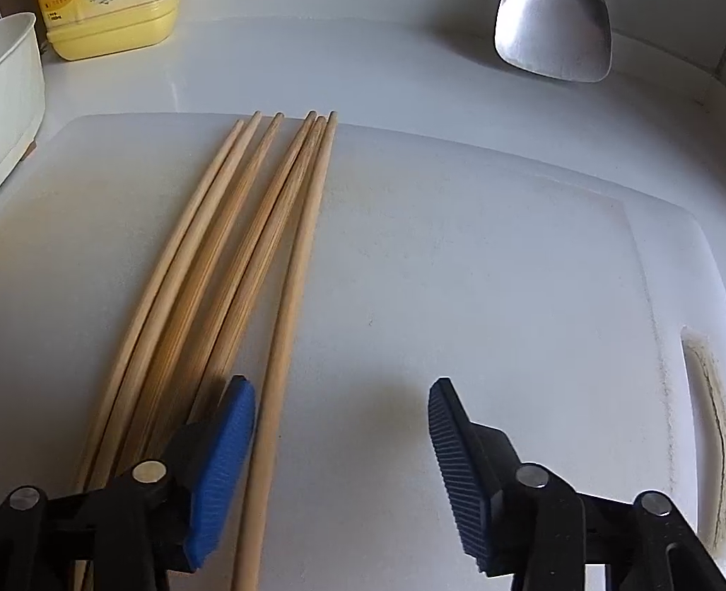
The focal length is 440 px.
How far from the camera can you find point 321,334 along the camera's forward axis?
14.1 centimetres

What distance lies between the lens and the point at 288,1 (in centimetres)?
32.9

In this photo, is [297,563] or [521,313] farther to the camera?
[521,313]

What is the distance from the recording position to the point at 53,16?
0.260 m

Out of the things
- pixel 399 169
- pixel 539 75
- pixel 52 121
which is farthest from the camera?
pixel 539 75

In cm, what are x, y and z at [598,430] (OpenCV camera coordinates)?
(7.9, 4.5, 12.5)

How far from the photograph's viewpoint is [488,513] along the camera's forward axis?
0.069 meters

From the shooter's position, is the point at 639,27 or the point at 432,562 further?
the point at 639,27

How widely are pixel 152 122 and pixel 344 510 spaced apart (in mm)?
222

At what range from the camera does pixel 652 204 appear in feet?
0.641

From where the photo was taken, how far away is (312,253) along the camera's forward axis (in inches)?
6.29

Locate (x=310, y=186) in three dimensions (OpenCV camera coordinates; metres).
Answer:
(-0.021, -0.045, 0.174)

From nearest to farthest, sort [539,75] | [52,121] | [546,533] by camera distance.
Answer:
1. [546,533]
2. [52,121]
3. [539,75]

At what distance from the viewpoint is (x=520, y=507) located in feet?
0.227

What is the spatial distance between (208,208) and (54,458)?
112 mm

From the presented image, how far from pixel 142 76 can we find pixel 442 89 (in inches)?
8.80

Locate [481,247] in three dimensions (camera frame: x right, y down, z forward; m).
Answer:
(0.047, -0.019, 0.166)

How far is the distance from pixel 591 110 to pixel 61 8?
452mm

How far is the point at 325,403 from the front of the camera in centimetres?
12.8

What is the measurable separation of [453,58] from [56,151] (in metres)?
0.285

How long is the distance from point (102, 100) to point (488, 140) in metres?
0.266

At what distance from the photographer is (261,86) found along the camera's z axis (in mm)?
255

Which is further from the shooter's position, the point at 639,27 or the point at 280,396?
the point at 639,27
